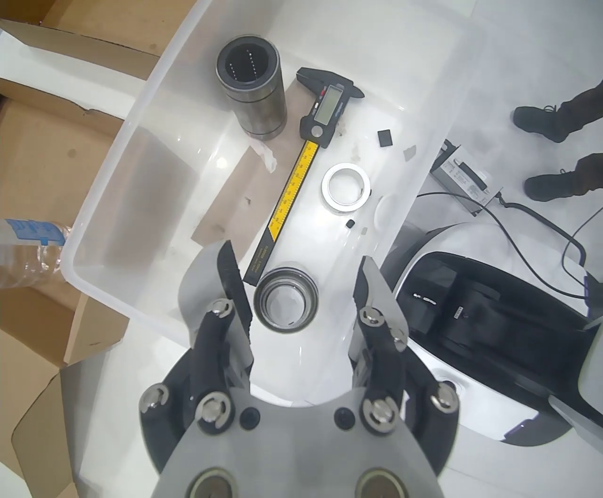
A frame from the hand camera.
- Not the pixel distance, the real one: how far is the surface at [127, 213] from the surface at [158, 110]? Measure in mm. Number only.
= 82
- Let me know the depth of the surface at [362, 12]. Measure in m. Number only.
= 0.236
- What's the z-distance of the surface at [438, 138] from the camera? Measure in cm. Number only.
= 14.5
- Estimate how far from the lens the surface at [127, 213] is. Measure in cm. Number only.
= 17.5
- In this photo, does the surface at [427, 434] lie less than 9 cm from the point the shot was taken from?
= yes
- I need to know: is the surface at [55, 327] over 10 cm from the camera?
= yes
